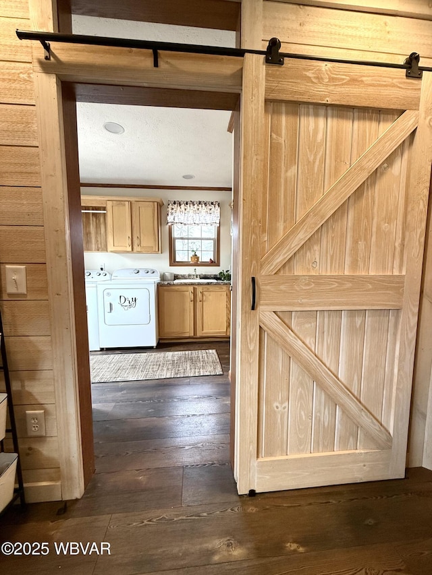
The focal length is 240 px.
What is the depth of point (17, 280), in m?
1.135
